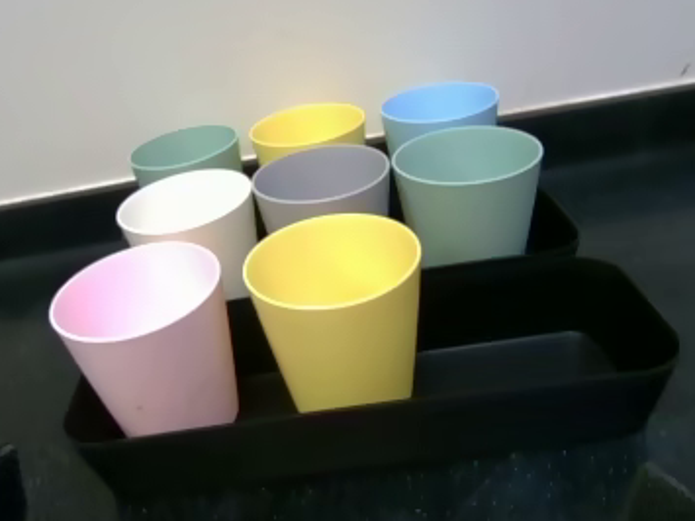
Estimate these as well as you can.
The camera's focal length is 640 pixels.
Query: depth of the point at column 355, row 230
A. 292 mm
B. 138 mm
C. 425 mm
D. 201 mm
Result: A.
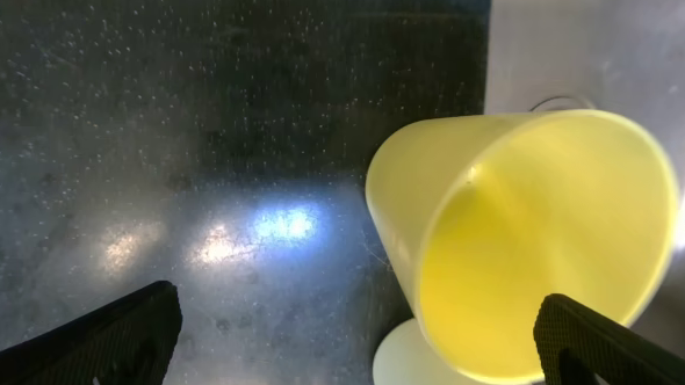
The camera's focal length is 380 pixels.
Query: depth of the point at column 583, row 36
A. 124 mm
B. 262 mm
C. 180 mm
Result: C.
